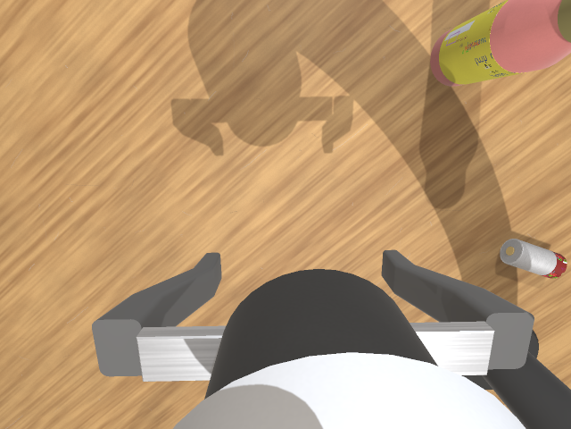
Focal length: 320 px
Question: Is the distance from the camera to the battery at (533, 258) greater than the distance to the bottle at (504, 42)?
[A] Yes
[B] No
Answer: A

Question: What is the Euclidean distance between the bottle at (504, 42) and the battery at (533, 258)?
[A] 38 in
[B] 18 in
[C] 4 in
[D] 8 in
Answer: D

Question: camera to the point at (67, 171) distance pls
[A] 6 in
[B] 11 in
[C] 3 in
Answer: B

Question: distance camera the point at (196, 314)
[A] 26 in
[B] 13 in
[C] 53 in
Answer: B

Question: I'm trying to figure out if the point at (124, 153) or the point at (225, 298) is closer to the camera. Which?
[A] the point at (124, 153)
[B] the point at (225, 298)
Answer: A

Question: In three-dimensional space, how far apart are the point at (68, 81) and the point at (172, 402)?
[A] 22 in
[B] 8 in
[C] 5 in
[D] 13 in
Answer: D

